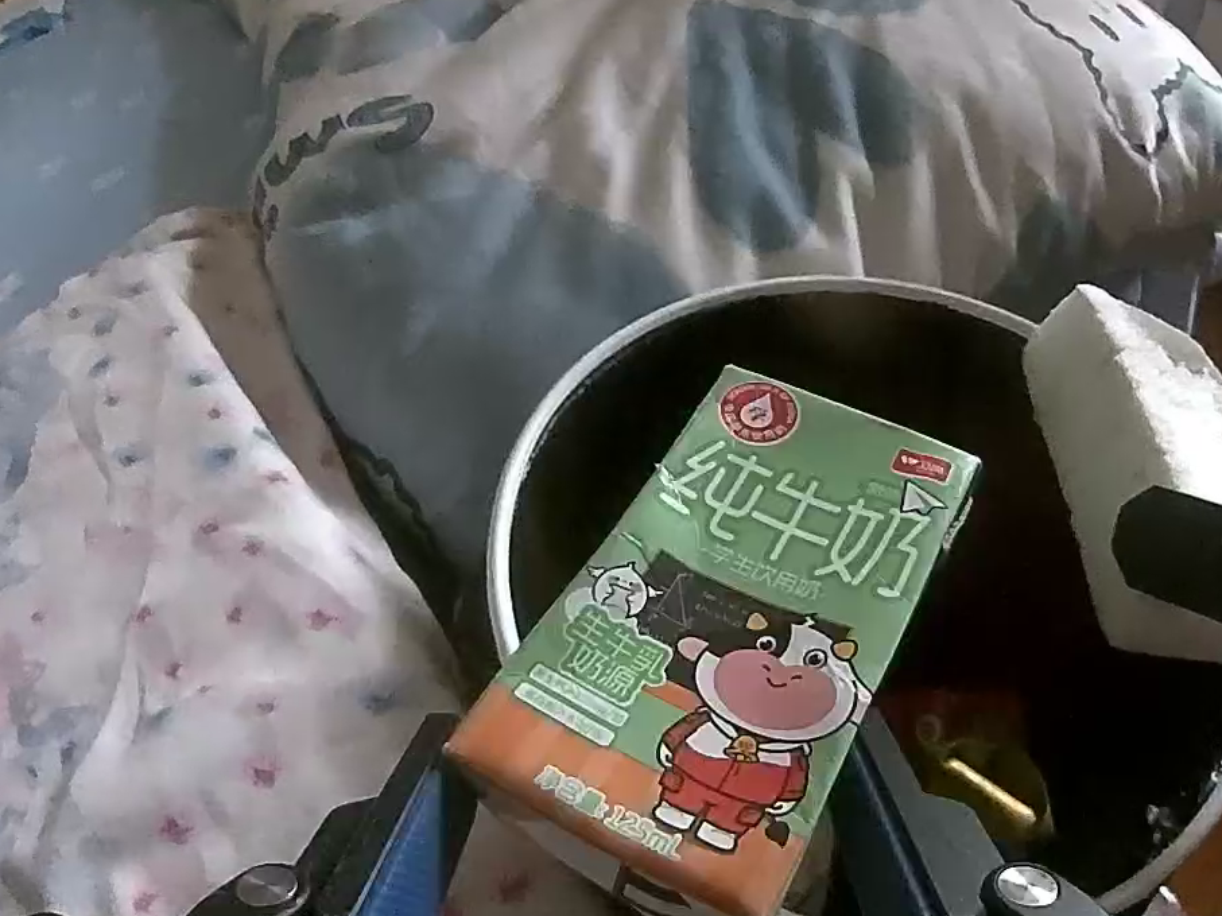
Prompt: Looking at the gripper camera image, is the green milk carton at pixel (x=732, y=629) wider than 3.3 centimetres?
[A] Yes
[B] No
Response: A

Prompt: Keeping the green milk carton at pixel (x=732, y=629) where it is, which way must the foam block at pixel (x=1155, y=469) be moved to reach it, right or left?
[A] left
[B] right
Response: A

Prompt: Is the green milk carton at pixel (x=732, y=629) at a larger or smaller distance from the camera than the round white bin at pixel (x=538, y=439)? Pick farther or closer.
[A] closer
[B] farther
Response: A

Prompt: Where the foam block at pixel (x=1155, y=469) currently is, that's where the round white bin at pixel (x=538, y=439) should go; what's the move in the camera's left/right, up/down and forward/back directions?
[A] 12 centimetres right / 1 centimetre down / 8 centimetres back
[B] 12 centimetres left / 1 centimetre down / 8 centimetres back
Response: A

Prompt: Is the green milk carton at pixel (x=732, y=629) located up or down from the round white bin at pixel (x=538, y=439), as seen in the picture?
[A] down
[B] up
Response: A

